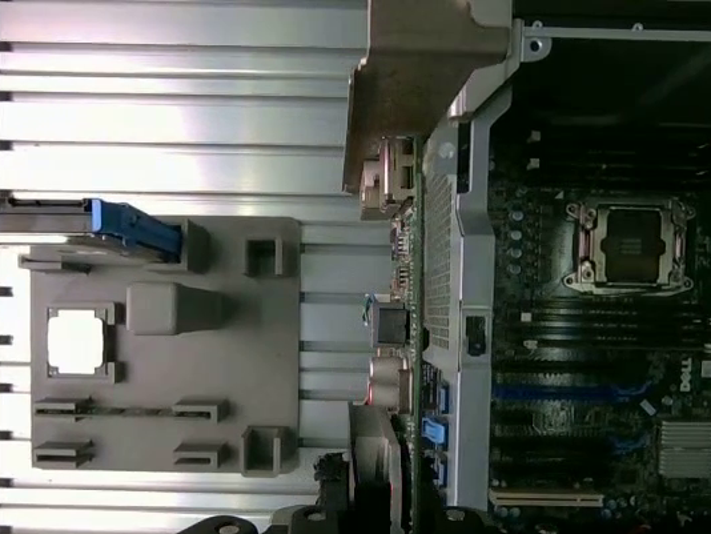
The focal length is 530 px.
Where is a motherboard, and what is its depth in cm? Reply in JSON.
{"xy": [633, 325], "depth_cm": 40.7}
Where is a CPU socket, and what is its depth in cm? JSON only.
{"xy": [633, 239], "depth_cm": 40.4}
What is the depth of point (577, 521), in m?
0.411
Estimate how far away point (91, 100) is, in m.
0.427
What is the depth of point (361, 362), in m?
0.429
